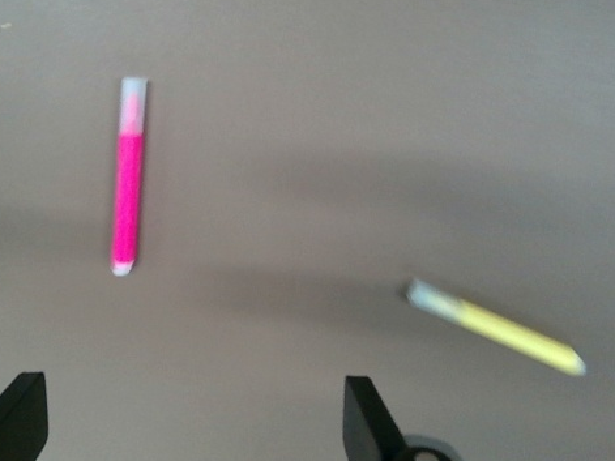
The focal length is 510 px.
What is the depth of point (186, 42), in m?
0.323
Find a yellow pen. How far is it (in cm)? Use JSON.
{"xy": [499, 328], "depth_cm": 35.5}
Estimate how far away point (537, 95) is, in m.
0.322
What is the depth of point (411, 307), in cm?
36.3
